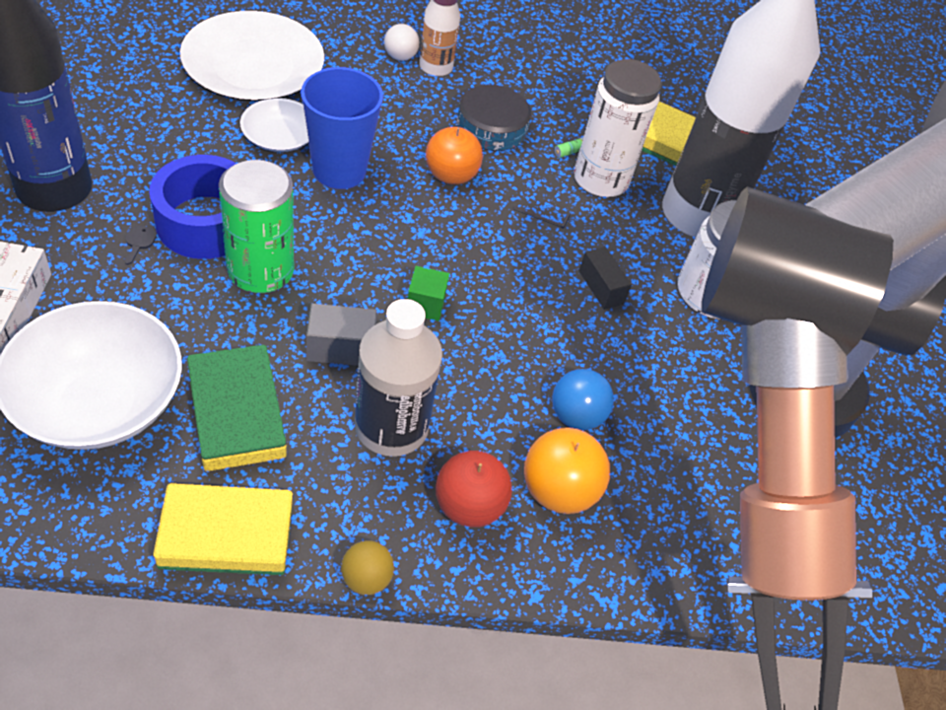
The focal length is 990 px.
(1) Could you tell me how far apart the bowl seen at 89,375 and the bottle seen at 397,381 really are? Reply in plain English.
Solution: distance from the bowl seen at 89,375 to the bottle seen at 397,381 is roughly 30.1 cm
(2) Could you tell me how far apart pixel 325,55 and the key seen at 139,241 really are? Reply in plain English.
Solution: distance from pixel 325,55 to the key seen at 139,241 is roughly 37.1 cm
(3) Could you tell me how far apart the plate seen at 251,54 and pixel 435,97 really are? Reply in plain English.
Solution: distance from the plate seen at 251,54 to pixel 435,97 is roughly 22.7 cm
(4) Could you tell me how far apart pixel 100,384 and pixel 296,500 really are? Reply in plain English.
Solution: distance from pixel 100,384 to pixel 296,500 is roughly 21.2 cm
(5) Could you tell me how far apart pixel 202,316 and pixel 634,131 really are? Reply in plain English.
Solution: distance from pixel 202,316 to pixel 634,131 is roughly 48.6 cm
